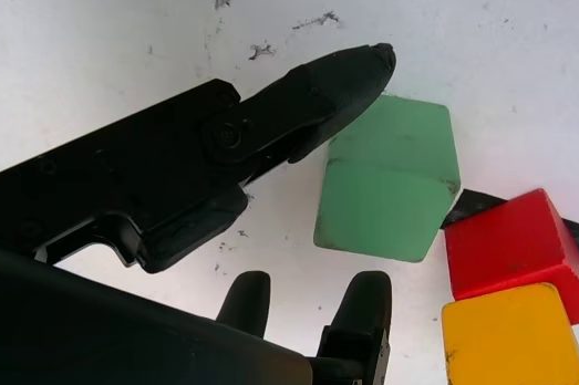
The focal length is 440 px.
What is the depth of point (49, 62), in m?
0.196
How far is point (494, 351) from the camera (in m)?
0.172
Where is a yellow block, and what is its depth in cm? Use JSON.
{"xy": [516, 371], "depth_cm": 16.3}
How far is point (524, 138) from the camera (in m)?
0.184
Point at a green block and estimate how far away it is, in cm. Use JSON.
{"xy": [393, 179], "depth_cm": 15.8}
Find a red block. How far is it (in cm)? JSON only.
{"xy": [518, 243], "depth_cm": 19.0}
